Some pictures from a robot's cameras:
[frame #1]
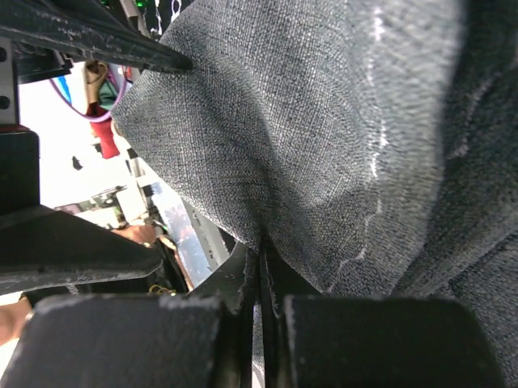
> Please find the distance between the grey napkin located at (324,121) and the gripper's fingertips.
0.068 metres
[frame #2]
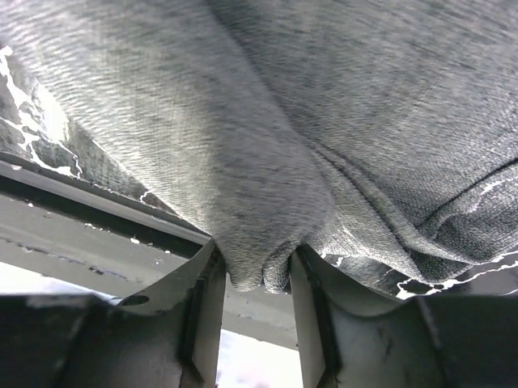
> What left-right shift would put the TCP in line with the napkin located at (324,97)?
right by 0.020 metres
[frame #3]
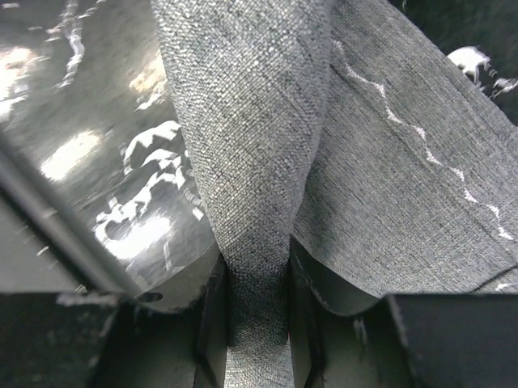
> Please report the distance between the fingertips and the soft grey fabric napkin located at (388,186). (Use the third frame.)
0.063 metres
